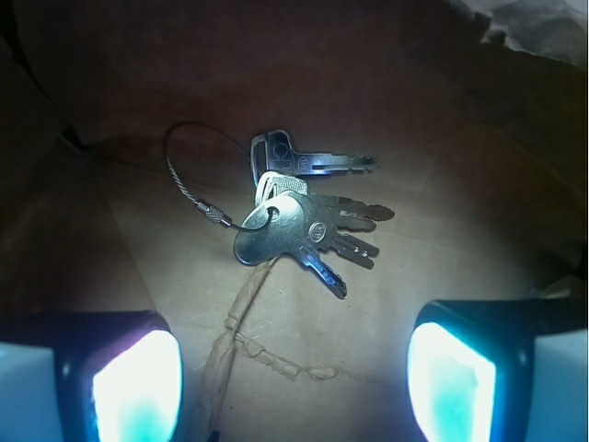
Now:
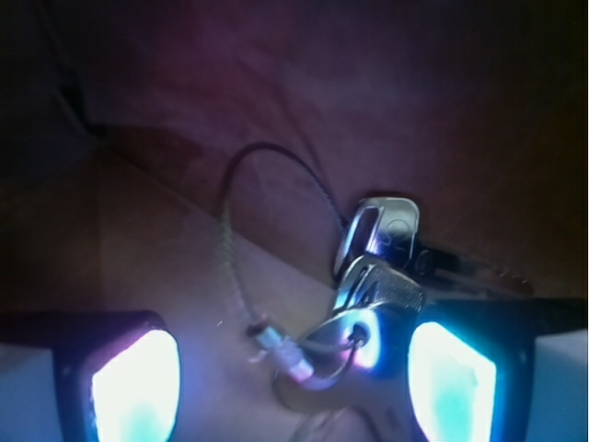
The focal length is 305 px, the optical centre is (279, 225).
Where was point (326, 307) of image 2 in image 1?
[251, 206]
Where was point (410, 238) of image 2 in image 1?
[290, 152]
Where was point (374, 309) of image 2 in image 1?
[277, 198]
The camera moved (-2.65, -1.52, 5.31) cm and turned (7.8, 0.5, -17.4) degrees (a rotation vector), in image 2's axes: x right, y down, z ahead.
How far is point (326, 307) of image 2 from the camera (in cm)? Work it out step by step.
In image 1: (251, 206)
Lens distortion: small
With the camera's turn undone = (251, 206) rotated by (-7.8, -0.5, 17.4) degrees = (249, 239)
Shift in x = 249 − 326 = -77 px
Pixels from centre = 249 − 279 = -30 px
Depth = (focal length × move right − pixels from centre × move ahead) / shift = (305 × (-2.65) − (-30) × 5.31) / (-77) = (-808.25 − (-159.3)) / (-77) = -648.95 / (-77) = 8.4 cm
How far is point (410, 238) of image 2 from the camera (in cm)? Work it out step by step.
In image 1: (290, 152)
Lens distortion: small
With the camera's turn undone = (290, 152) rotated by (-7.8, -0.5, 17.4) degrees = (302, 200)
Shift in x = 302 − 410 = -108 px
Pixels from centre = 302 − 279 = 23 px
Depth = (focal length × move right − pixels from centre × move ahead) / shift = (305 × (-2.65) − 23 × 5.31) / (-108) = (-808.25 − 122.13) / (-108) = -930.38 / (-108) = 8.6 cm
